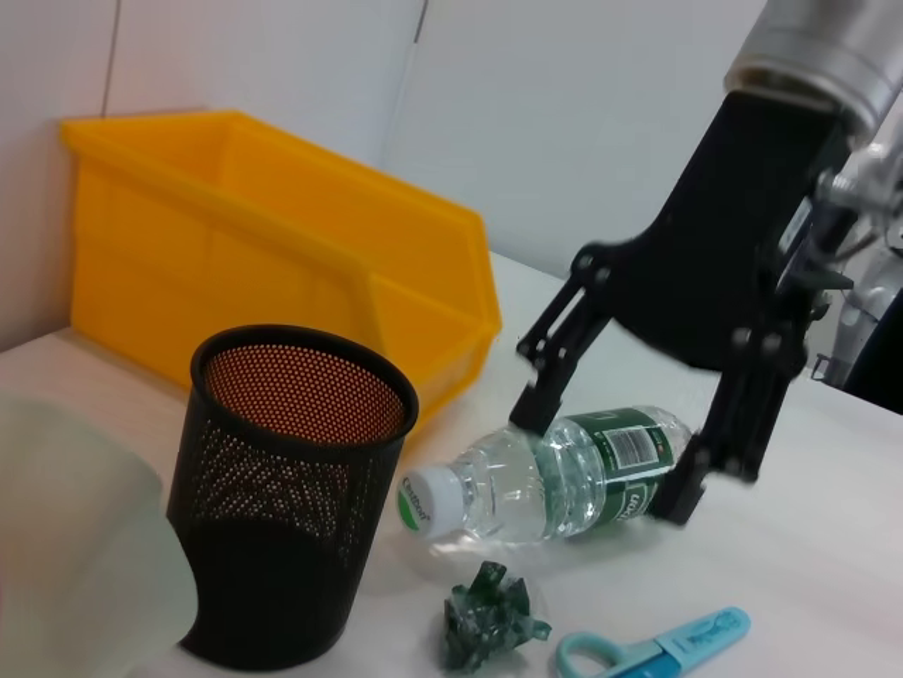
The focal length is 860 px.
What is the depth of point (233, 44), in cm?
54.9
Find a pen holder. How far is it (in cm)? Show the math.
Location: (289, 495)
Opposite edges: (173, 483), (380, 516)
Size in the image = sqrt((380 - 173)^2 + (516 - 483)^2) = 210 px
Actual size ≈ 7.6 cm
Distance from the camera = focal length * actual size / size in the image = 860 * 7.6 / 210 = 31.1 cm
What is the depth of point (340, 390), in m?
0.349
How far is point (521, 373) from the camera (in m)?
0.612
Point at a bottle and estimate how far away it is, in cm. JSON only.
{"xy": [565, 475], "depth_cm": 41.8}
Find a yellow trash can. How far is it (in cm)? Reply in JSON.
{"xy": [281, 239], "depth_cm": 40.3}
